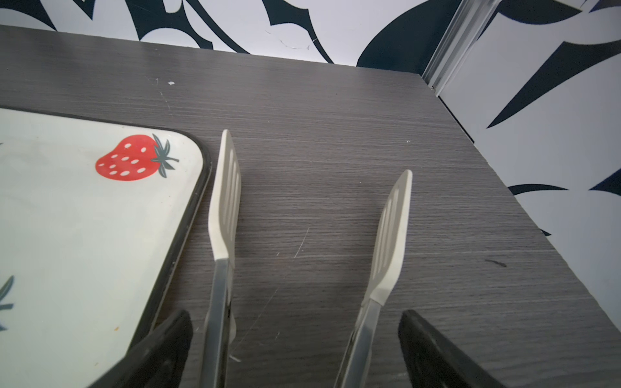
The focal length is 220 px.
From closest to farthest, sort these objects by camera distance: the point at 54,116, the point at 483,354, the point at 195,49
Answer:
the point at 483,354
the point at 54,116
the point at 195,49

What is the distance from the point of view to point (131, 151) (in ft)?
0.648

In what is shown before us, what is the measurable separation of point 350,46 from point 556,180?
332 millimetres

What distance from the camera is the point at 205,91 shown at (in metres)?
0.278

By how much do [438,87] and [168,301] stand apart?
513 mm

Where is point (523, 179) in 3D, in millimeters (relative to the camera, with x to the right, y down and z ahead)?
(291, -19, 280)

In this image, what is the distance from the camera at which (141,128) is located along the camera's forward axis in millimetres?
203

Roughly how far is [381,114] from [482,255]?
194 mm

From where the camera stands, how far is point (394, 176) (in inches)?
9.06

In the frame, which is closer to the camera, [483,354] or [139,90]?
[483,354]

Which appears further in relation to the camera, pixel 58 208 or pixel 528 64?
pixel 528 64

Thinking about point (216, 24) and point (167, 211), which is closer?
point (167, 211)

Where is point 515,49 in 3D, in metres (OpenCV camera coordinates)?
(0.293, -0.184, 0.293)

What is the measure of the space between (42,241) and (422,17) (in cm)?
52.4

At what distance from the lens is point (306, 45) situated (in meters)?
0.371

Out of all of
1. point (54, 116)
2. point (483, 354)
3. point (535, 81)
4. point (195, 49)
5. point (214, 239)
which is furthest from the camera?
point (195, 49)

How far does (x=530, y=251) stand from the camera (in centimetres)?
19.7

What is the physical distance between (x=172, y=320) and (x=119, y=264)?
98 mm

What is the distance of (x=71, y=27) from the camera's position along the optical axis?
33.6cm

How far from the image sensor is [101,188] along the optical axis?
0.173 metres

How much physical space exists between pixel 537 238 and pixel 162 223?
0.331 meters

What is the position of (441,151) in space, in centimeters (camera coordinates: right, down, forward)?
(17.6, -5.1, 26.7)

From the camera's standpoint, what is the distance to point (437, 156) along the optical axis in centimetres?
26.0
